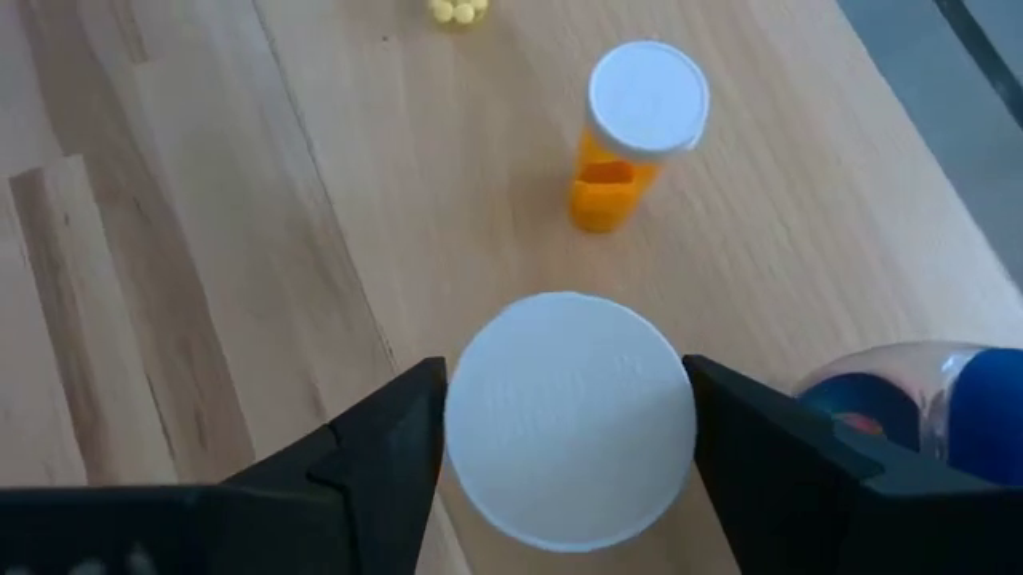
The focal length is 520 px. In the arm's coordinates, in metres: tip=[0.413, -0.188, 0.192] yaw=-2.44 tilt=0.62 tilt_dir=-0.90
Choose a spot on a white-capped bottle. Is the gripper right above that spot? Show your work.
White-capped bottle: at (569, 419)
Where the gripper would land: (571, 376)
Gap right in the picture ~ -0.002 m
Gap up in the picture ~ -0.009 m
Picture right, in the arm's axes = (cos(yaw), sin(yaw)) = (cos(-2.44), sin(-2.44)) = (-0.764, -0.645)
Picture up, in the arm's axes = (-sin(yaw), cos(yaw)) = (0.645, -0.764)
Move = gap right * picture right + gap up * picture up = -0.002 * (-0.764, -0.645) + (-0.009) * (0.645, -0.764) = (-0.004, 0.008) m
Goal = tip + move = (0.413, -0.188) + (-0.004, 0.008) = (0.409, -0.180) m
Length of the move = sqrt((-0.004)**2 + 0.008**2) = 0.009 m
Lined up (within 0.02 m)? 0.009 < 0.02, so yes
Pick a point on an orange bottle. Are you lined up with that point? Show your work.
Orange bottle: at (616, 160)
Where the gripper would land: (571, 376)
Gap right in the picture ~ 0.011 m
Gap up in the picture ~ 0.049 m
Picture right, in the arm's axes = (cos(yaw), sin(yaw)) = (cos(-2.44), sin(-2.44)) = (-0.764, -0.645)
Picture up, in the arm's axes = (-sin(yaw), cos(yaw)) = (0.645, -0.764)
Move = gap right * picture right + gap up * picture up = 0.011 * (-0.764, -0.645) + 0.049 * (0.645, -0.764) = (0.023, -0.045) m
Goal = tip + move = (0.413, -0.188) + (0.023, -0.045) = (0.436, -0.233) m
Length of the move = sqrt(0.023**2 + (-0.045)**2) = 0.051 m
Lined up (within 0.02 m)? 0.051 >= 0.02, so no
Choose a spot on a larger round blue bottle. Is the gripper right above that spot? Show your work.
Larger round blue bottle: at (943, 406)
Where the gripper would land: (571, 376)
Gap right in the picture ~ 0.065 m
Gap up in the picture ~ -0.007 m
Picture right, in the arm's axes = (cos(yaw), sin(yaw)) = (cos(-2.44), sin(-2.44)) = (-0.764, -0.645)
Picture up, in the arm's axes = (-sin(yaw), cos(yaw)) = (0.645, -0.764)
Move = gap right * picture right + gap up * picture up = 0.065 * (-0.764, -0.645) + (-0.007) * (0.645, -0.764) = (-0.054, -0.037) m
Goal = tip + move = (0.413, -0.188) + (-0.054, -0.037) = (0.359, -0.225) m
Length of the move = sqrt((-0.054)**2 + (-0.037)**2) = 0.065 m
Lined up (within 0.02 m)? 0.065 >= 0.02, so no
